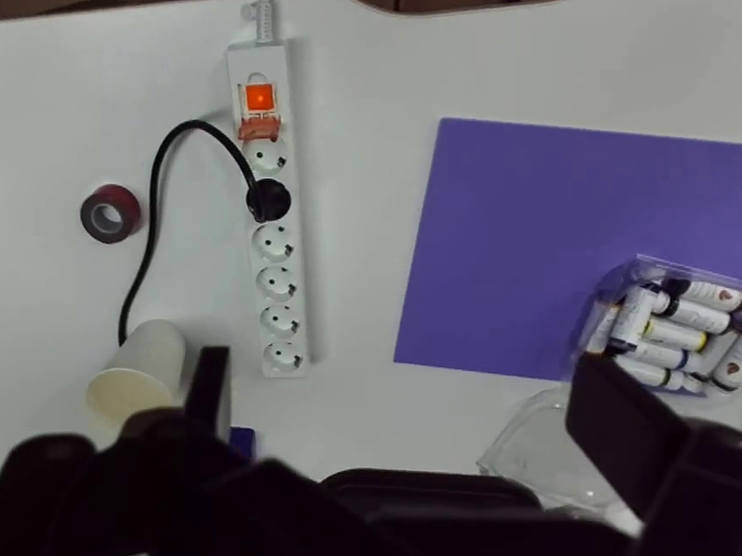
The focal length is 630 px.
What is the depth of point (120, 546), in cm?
11.5
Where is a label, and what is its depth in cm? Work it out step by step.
Pixel: (699, 316)
Edge pixels: (676, 309), (728, 326)
Size in pixels = sqrt((728 - 676)^2 + (326 - 309)^2) = 55 px
Real size: about 5.0 cm
Depth = focal length * real size / size in pixels = 630 * 5.0 / 55 = 57.3 cm
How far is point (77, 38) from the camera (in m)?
0.543
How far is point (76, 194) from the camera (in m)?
0.616
